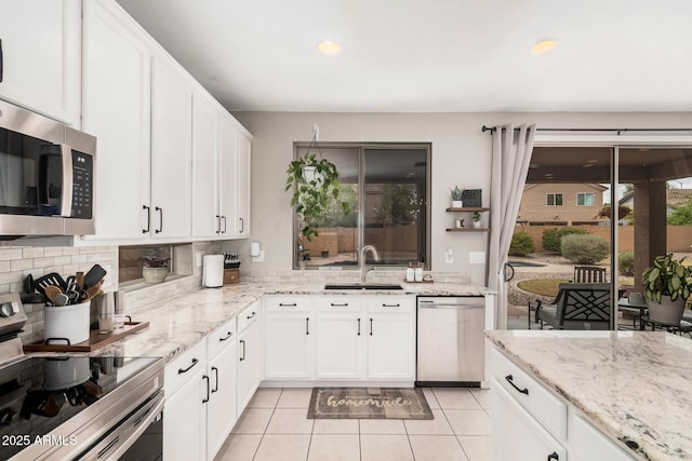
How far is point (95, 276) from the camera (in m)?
1.712
